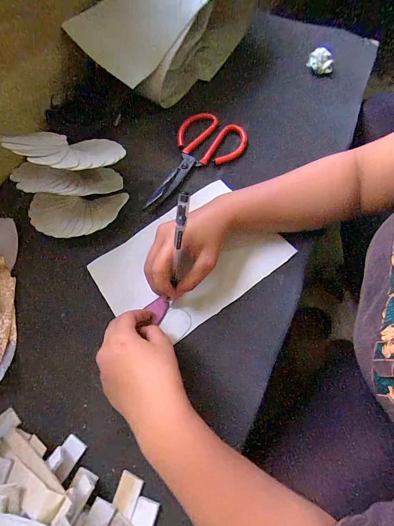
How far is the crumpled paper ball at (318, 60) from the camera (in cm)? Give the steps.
Opposite edges: (319, 46), (319, 75)
Physical size ≈ 5.2 cm
Size in the image = 75 - 46 = 29 px
Focal length ≈ 280 px
Distance from the camera = focal length · physical size / size in the image = 280 · 5.2 / 29 = 50.2 cm
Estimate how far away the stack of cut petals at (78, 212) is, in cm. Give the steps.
Opposite edges: (28, 209), (122, 208)
Physical size ≈ 12.7 cm
Size in the image = √((122 - 28)² + (209 - 208)²) = 94 px
Distance from the camera = focal length · physical size / size in the image = 280 · 12.7 / 94 = 37.8 cm
